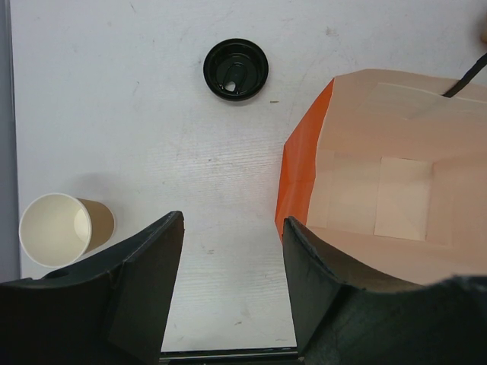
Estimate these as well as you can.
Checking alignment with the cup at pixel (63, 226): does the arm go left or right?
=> Left.
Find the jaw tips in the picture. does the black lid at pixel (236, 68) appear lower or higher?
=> The black lid at pixel (236, 68) is higher in the picture.
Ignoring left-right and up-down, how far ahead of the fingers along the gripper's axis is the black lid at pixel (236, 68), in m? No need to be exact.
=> 0.32 metres ahead.
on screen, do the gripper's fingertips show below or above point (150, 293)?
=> The gripper's fingertips appear above point (150, 293) in the photo.
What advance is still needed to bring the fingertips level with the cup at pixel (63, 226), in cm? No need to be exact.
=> Roughly 13 centimetres.
